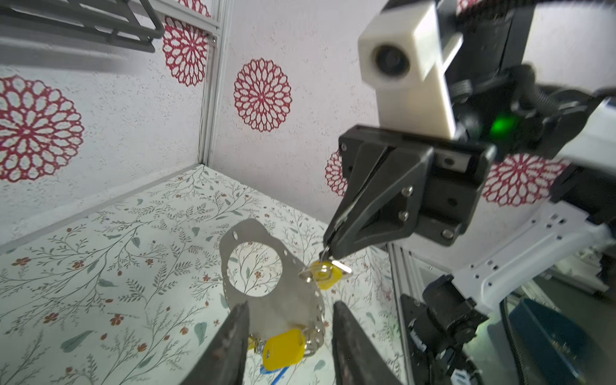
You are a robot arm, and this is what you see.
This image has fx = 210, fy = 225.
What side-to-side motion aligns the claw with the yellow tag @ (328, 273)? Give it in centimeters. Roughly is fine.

right 3 cm

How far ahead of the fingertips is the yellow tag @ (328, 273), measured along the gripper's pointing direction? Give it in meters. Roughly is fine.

0.04 m

